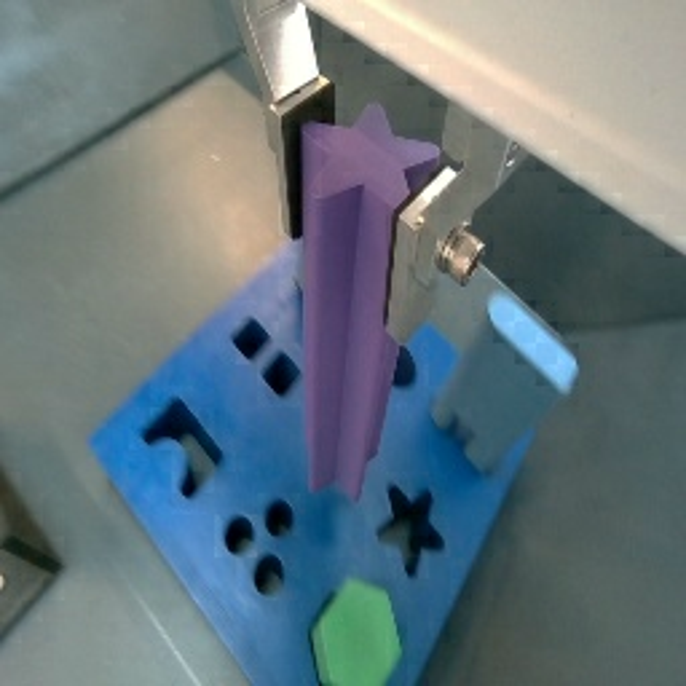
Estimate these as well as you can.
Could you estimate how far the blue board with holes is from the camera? 322 millimetres.
